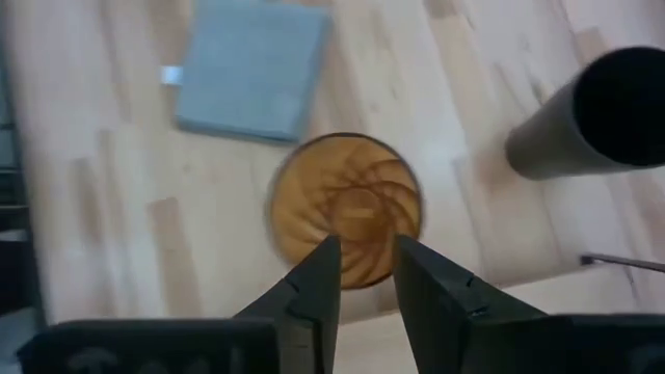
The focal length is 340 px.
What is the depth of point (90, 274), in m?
0.380
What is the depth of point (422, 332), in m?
0.080
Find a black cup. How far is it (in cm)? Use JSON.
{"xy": [594, 131], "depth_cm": 27.6}
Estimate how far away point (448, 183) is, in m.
0.340
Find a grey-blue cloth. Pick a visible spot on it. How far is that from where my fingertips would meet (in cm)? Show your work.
Where the fingertips would meet: pixel (365, 245), depth ≈ 10.9 cm
Grey-blue cloth: pixel (253, 61), depth ≈ 36.2 cm
Ahead = object depth - fingertip depth = 36.2 - 10.9 = 25.3 cm
Right of the fingertips ≈ -9.7 cm
Down from the fingertips ≈ -15.5 cm
Total distance = √(ahead² + right² + down²) = √(25.3² + (-9.7)² + (-15.5)²) = 31.2 cm
